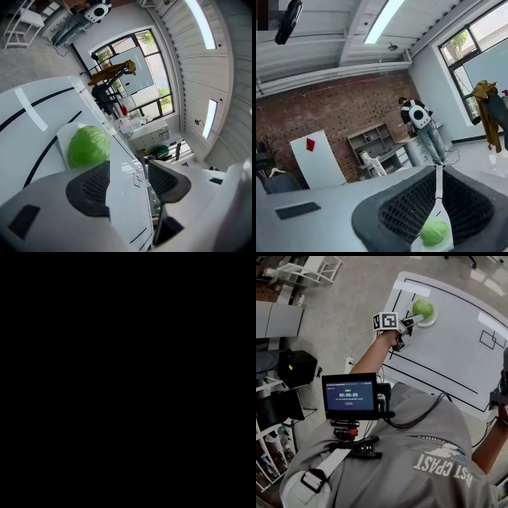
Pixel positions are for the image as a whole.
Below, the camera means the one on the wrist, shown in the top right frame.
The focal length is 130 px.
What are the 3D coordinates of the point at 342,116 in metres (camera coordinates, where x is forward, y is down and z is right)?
(2.814, -0.169, -0.799)

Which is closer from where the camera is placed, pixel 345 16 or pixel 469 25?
pixel 345 16

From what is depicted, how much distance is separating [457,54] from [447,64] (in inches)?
14.36

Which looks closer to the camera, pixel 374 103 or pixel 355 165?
pixel 355 165

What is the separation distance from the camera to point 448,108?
2.833 m

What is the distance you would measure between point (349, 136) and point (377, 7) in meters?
2.227

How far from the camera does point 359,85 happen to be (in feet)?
9.954

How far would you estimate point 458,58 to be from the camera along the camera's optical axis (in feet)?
7.784

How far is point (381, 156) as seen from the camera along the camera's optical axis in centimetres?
259.4

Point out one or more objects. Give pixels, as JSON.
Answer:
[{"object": "distant vegetable", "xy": [435, 233]}]

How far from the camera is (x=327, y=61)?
265.3 centimetres

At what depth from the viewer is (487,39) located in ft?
5.449

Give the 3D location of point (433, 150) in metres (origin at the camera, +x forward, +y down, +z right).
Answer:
(2.399, 0.501, 0.930)

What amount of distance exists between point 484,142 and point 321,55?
11.944 ft

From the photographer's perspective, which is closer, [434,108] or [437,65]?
[437,65]

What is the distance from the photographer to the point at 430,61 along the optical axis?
2.821m

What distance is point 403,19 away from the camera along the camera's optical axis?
193.2cm

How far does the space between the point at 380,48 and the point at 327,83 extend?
4.457 ft
